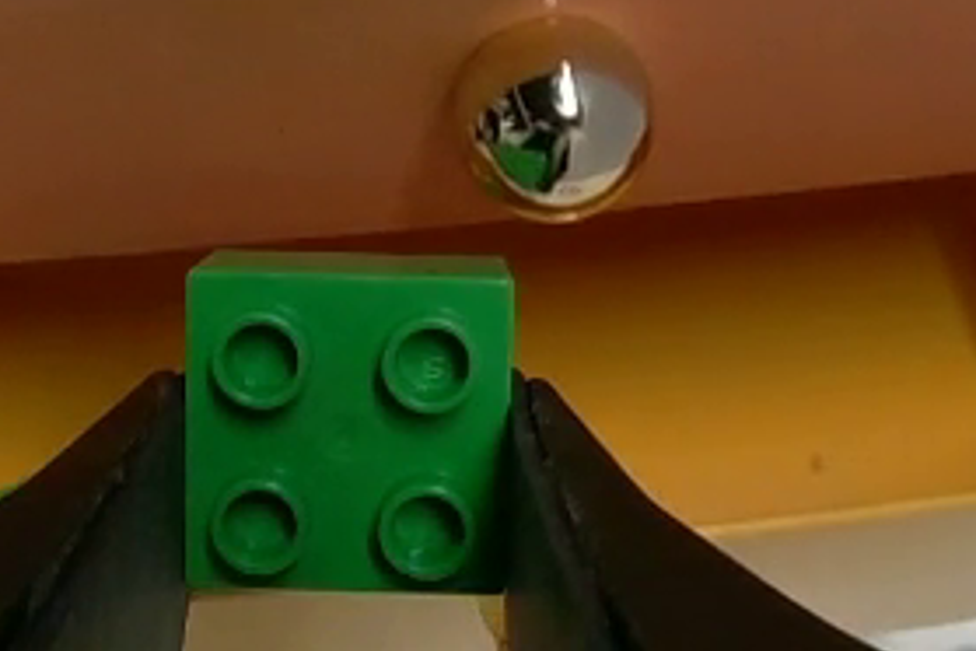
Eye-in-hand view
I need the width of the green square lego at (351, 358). 3.1 cm.
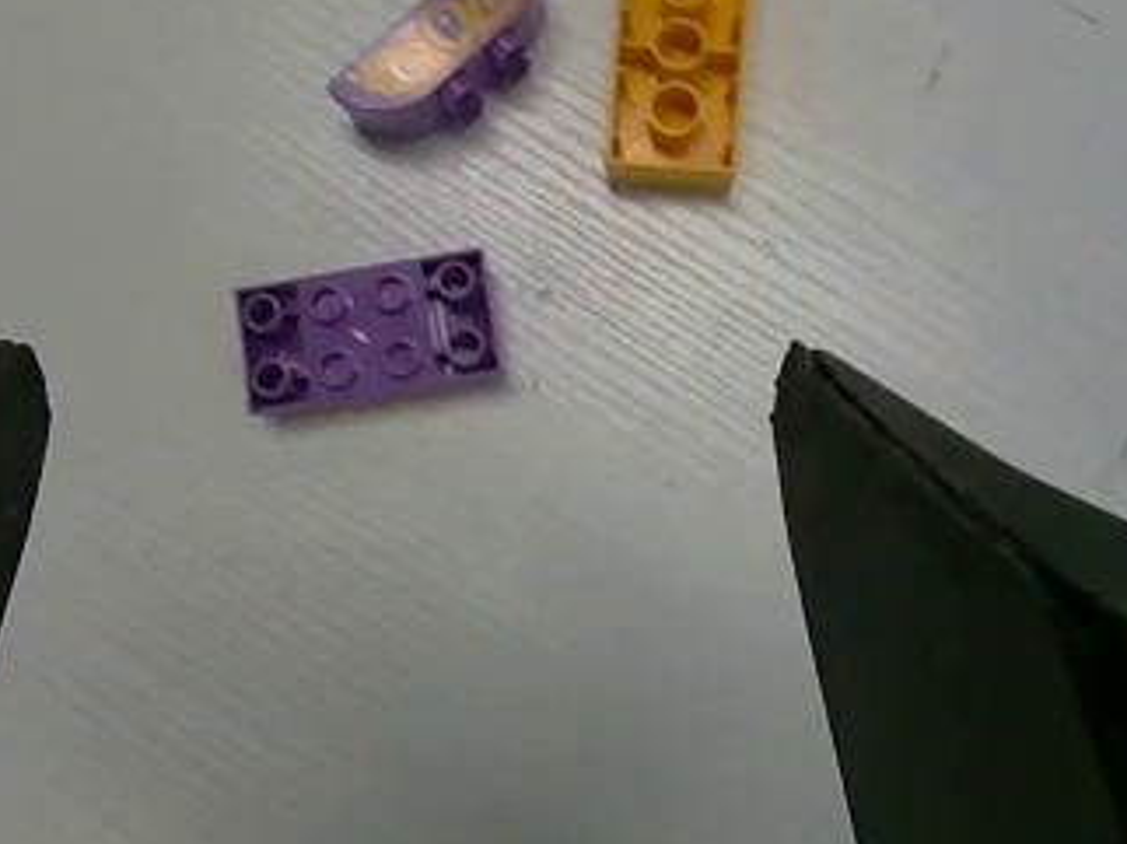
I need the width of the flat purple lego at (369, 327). 3.3 cm.
